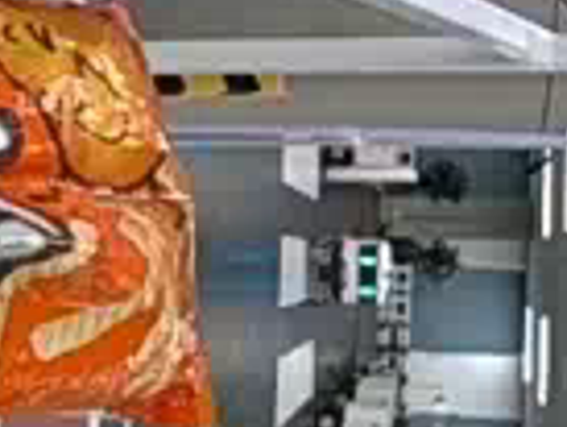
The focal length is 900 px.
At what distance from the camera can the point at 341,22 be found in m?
2.13

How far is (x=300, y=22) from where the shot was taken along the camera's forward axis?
7.057ft

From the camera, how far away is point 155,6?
2.24 metres

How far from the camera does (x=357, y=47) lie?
468 mm
